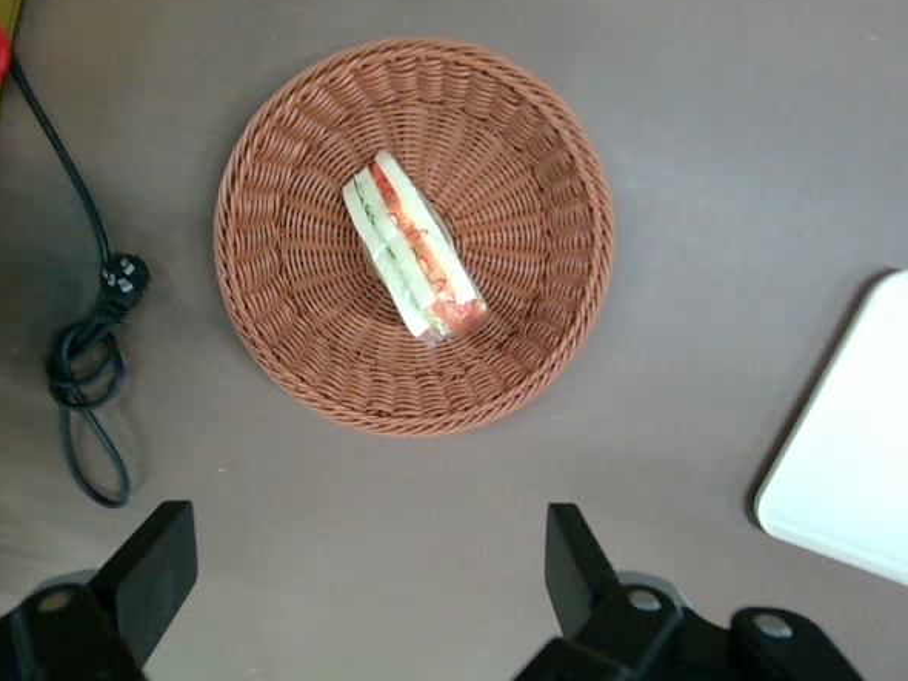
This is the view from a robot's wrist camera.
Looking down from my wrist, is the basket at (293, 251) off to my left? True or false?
True.
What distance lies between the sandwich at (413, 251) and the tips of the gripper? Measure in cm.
Close to 25.3 centimeters.
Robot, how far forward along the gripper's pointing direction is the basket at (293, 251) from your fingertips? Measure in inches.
About 13.1 inches along the axis.
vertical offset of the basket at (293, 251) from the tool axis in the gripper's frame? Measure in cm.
For the arm to point straight at the basket at (293, 251), its up/down shift in the end effector's frame is 5.3 centimeters up.
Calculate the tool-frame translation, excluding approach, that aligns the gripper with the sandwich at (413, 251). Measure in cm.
It's 0.9 centimeters to the right and 5.7 centimeters up in the gripper's frame.
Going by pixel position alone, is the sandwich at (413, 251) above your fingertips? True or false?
True.
